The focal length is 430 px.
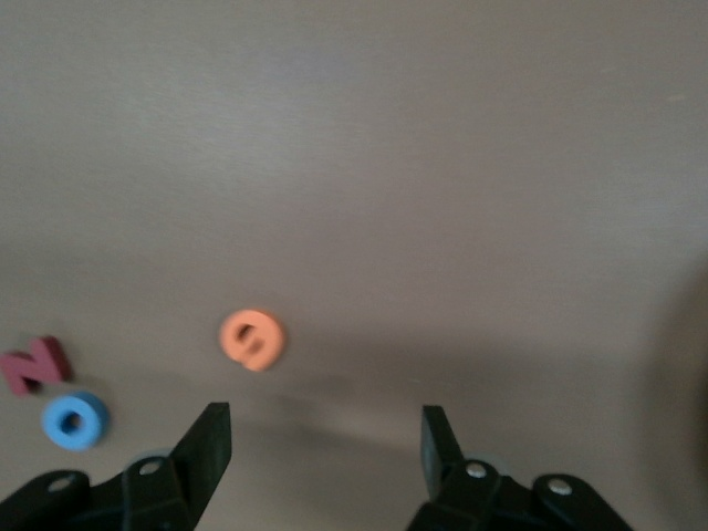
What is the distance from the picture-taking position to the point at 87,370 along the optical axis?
0.20 m

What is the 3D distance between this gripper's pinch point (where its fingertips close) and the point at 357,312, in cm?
5.3

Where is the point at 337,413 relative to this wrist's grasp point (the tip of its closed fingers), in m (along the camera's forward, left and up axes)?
(0.037, -0.002, -0.009)

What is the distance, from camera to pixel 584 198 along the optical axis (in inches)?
7.63

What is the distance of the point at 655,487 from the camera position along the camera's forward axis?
20.0 centimetres

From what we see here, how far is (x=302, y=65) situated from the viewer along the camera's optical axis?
191mm

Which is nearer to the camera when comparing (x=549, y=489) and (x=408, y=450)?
(x=549, y=489)

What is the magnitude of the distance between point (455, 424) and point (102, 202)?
193 mm

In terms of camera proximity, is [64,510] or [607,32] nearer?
[64,510]

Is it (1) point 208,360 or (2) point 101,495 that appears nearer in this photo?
(2) point 101,495

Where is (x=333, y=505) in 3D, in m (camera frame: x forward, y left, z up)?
(0.204, 0.011, -0.114)

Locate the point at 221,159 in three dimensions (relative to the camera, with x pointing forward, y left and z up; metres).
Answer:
(0.193, 0.061, 0.049)

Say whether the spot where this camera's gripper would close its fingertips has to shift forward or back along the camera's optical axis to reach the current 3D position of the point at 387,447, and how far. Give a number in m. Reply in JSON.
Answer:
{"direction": "forward", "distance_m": 0.038}

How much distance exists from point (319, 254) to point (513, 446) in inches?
5.06

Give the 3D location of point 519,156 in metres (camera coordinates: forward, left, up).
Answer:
(0.193, -0.073, 0.050)

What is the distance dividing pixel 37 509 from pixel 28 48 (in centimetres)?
19.6

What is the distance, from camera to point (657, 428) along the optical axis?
0.653 ft

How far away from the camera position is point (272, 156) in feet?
0.63

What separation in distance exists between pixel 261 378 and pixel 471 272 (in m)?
0.11

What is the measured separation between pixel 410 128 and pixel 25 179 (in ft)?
0.58

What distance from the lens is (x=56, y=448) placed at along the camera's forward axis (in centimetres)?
20.2

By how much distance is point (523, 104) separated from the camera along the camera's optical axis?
0.628ft

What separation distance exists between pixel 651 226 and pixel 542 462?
0.12 meters

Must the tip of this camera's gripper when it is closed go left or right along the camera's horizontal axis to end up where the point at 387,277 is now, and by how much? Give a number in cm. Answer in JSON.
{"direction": "right", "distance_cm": 2.5}

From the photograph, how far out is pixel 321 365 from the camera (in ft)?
0.65
